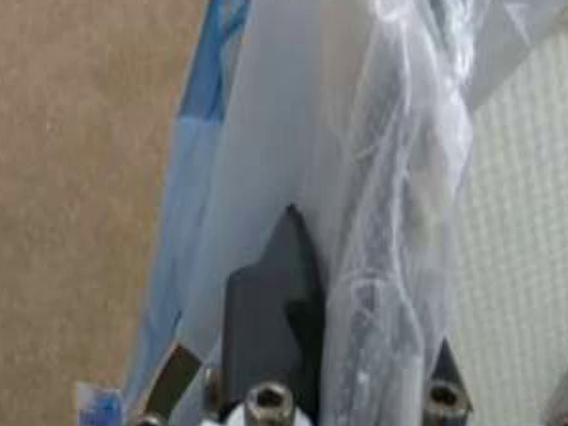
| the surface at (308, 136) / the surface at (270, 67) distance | 0.015 m |
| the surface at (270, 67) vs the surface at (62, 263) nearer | the surface at (270, 67) |
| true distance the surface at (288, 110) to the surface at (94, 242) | 0.466 m |
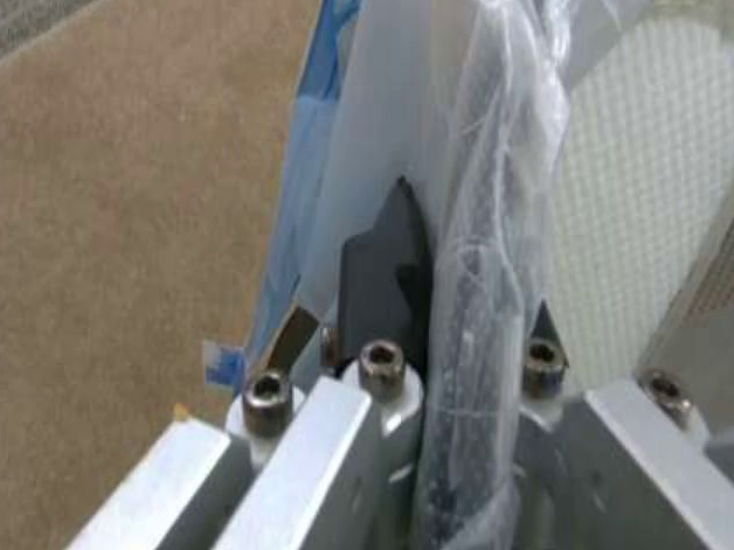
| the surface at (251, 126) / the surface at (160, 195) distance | 0.122 m |
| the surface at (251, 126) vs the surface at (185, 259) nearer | the surface at (185, 259) |
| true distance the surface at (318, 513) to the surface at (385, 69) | 0.081 m |
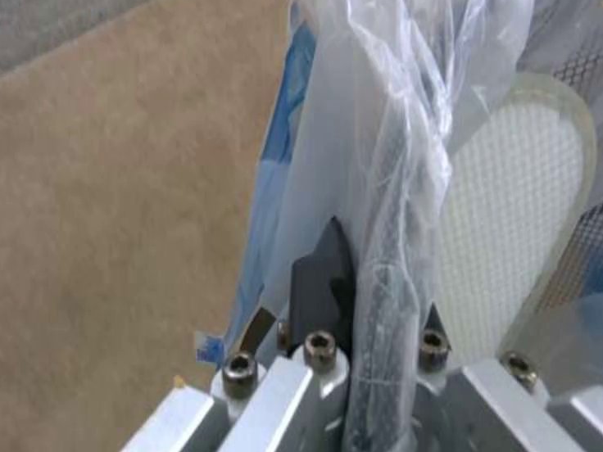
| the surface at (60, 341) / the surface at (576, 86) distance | 0.545 m |
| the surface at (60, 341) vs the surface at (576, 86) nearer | the surface at (576, 86) |
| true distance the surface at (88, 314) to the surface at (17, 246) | 0.116 m |
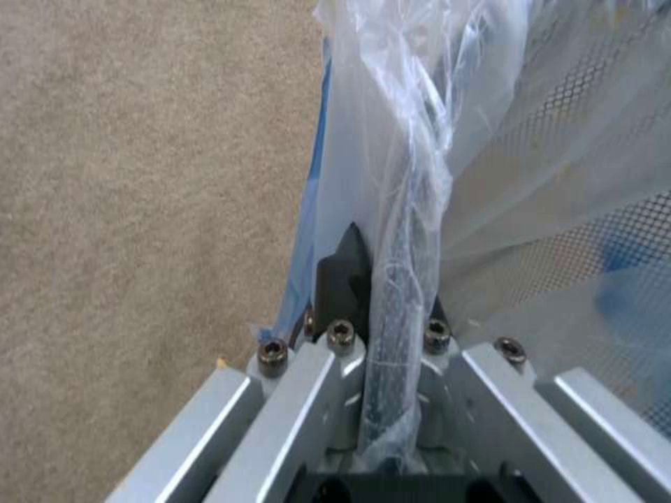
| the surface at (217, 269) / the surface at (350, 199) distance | 0.239 m |
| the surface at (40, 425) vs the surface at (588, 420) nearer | the surface at (588, 420) |
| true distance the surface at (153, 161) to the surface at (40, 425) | 0.202 m |
